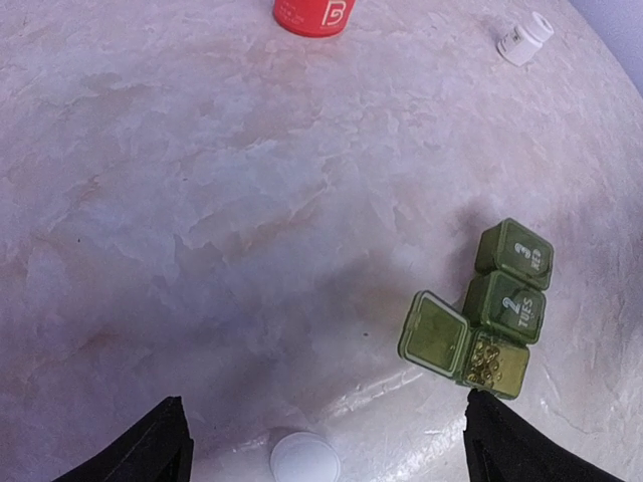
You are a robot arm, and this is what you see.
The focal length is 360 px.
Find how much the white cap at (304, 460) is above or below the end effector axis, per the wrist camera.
6.0 cm down
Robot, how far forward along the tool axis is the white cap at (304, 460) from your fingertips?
About 1.8 cm
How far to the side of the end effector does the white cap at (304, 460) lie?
0.9 cm to the left
